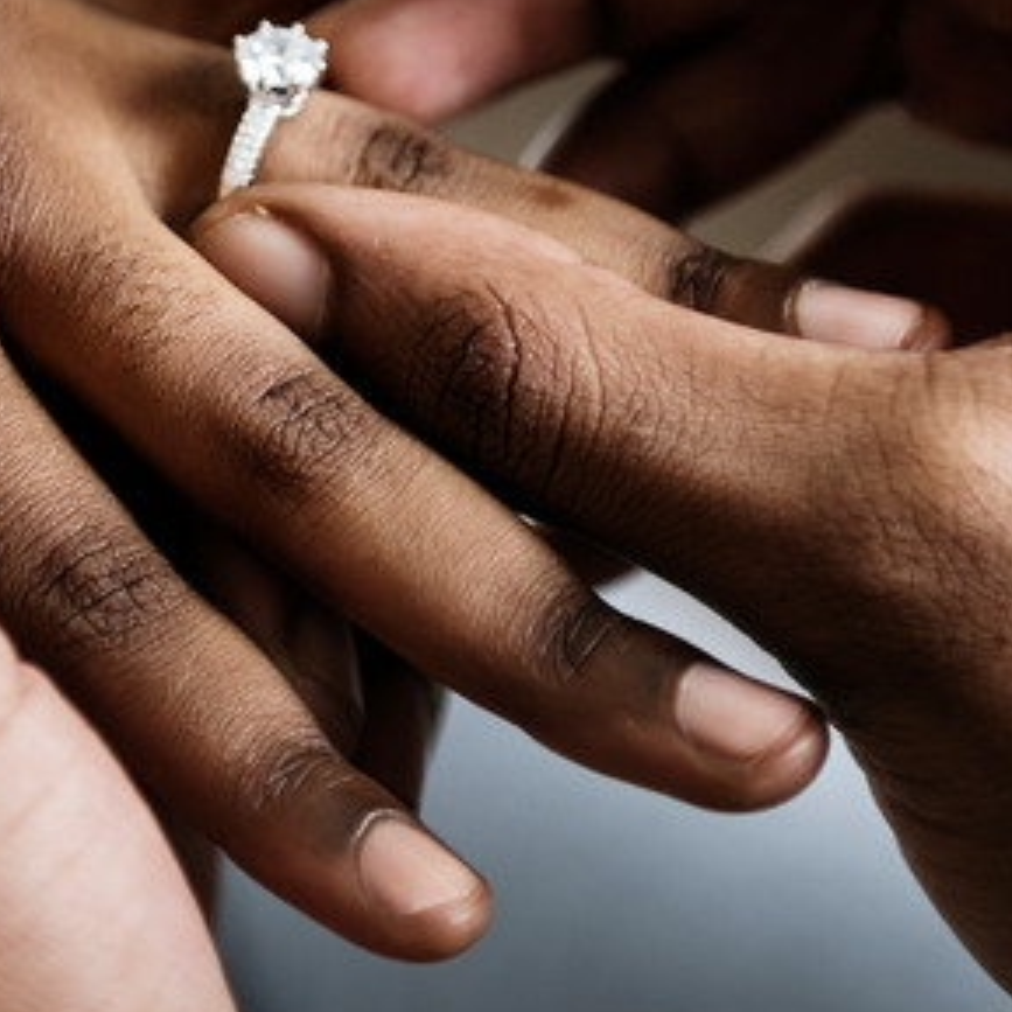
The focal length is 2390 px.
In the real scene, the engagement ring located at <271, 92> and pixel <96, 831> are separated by 80 millimeters, point to point.
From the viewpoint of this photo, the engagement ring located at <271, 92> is 231 millimeters away.
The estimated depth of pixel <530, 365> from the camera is 205 millimeters.
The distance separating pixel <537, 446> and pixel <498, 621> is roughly 16 millimeters.
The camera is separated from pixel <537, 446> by 206 millimeters.
